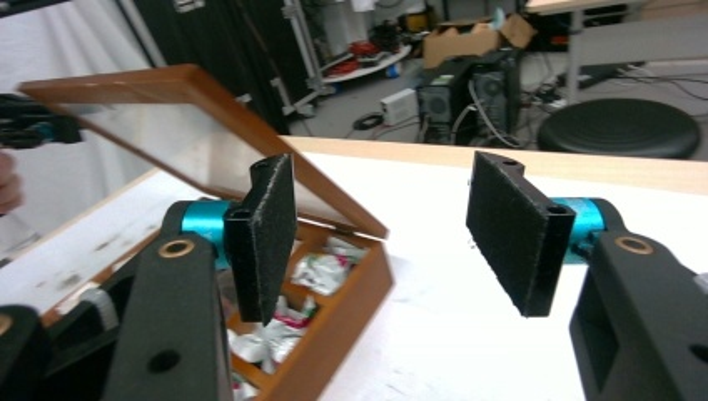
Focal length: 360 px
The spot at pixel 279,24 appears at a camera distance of 2.5 m.
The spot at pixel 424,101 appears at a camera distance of 1.7 m.
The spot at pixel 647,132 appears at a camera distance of 0.8 m.
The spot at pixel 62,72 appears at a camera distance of 1.5 m.
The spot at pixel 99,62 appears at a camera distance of 1.6 m.
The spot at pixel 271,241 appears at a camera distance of 0.1 m.
